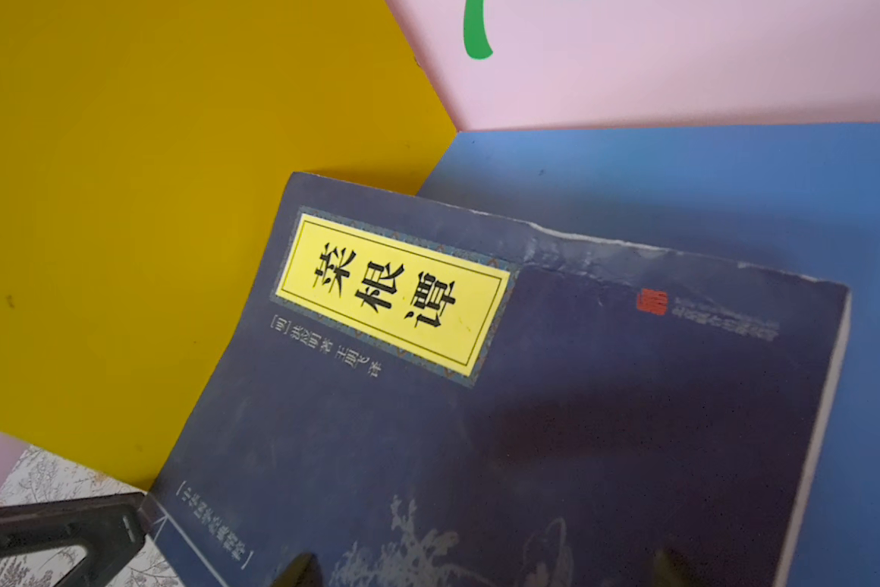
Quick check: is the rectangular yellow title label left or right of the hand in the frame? left
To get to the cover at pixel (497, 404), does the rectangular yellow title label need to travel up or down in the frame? down
